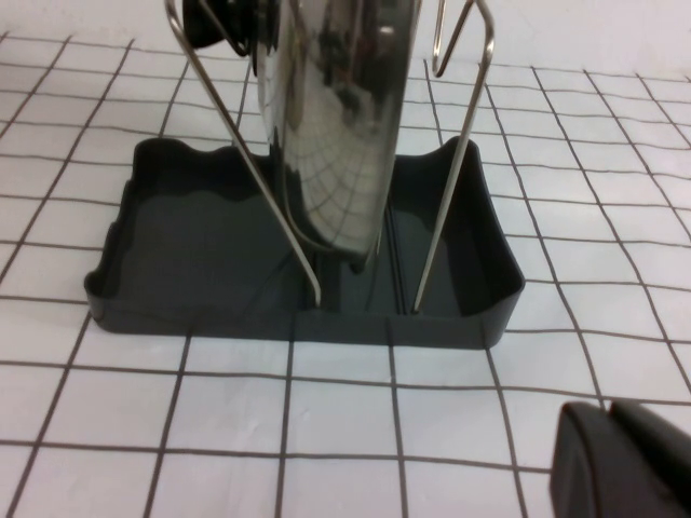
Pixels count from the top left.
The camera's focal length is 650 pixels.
The dark grey wavy-rimmed tray rack at pixel [151, 233] appears at a camera distance of 35.6 cm.
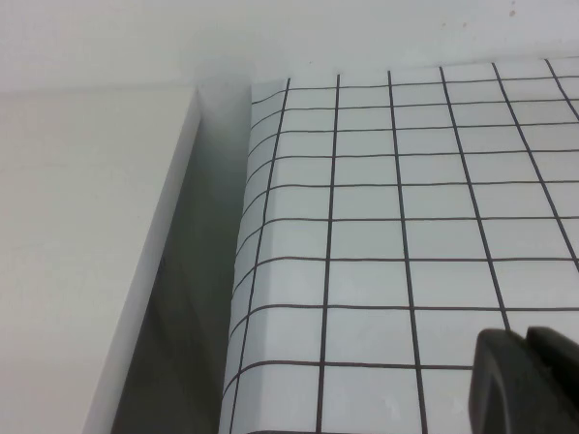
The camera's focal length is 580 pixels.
The white block at pixel [70, 254] appears at a camera distance of 37.7 cm.
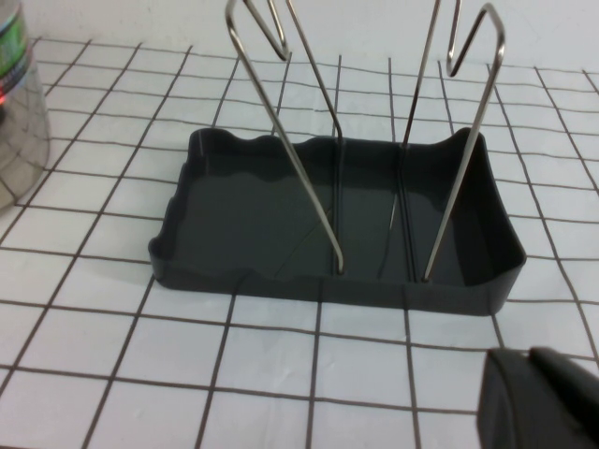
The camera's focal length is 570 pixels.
The tray at pixel [235, 200] appears at a camera distance of 37.6 cm.
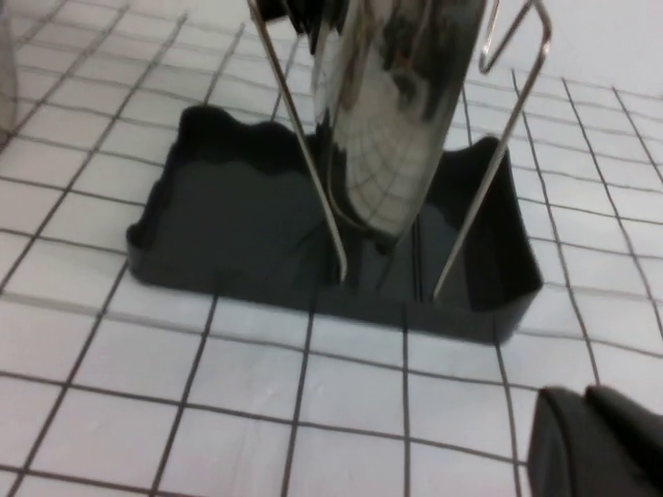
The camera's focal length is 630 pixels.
The spot at pixel [595, 422] appears at a camera distance of 9.9 cm.
